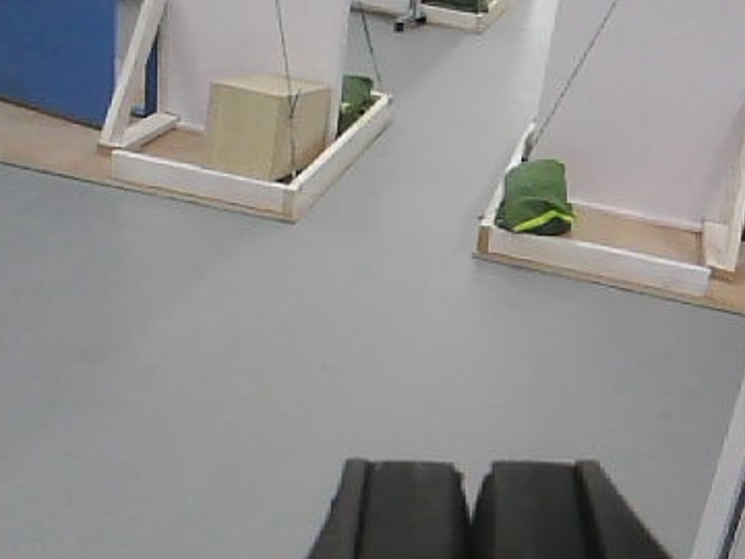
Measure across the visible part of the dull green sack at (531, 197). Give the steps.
Physical size ~ 17.4 cm
Opposite edges: (503, 197), (565, 197)
Size in the image = 565 - 503 = 62 px
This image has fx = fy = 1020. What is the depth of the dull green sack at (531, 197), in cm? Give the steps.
Distance from the camera = focal length * physical size / size in the image = 1020 * 17.4 / 62 = 286.3 cm
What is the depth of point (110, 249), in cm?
249.1
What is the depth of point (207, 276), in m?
2.44
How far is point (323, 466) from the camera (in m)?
1.83
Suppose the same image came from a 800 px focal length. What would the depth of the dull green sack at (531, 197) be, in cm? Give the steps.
Distance from the camera = focal length * physical size / size in the image = 800 * 17.4 / 62 = 224.5 cm
